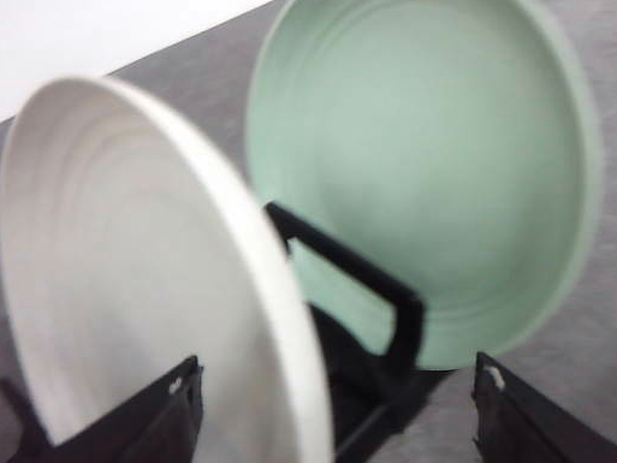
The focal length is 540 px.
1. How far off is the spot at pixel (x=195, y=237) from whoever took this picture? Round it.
20 cm.
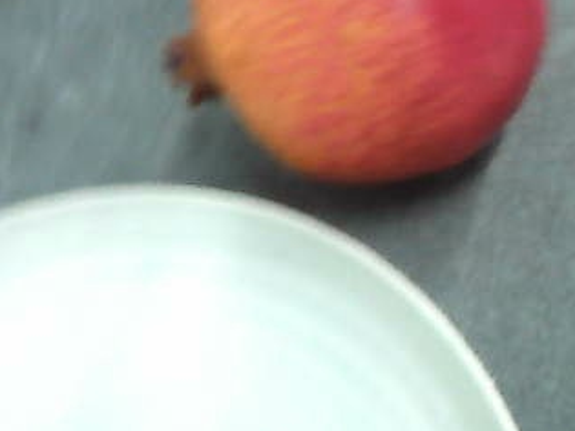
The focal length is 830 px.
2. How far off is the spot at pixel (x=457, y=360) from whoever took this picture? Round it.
18 cm.
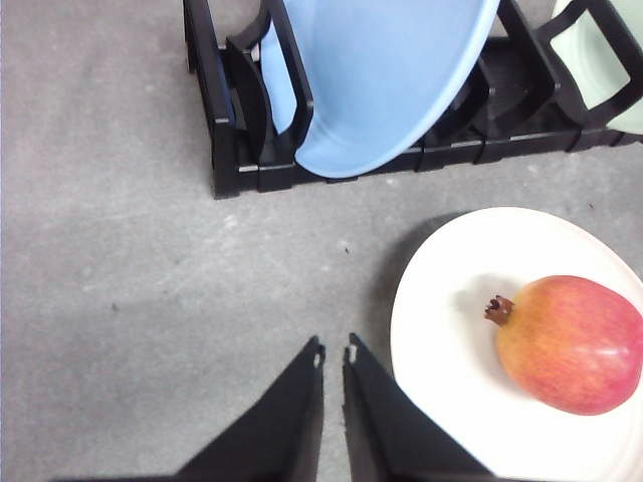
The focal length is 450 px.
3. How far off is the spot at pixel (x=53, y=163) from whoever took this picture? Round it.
29 cm.
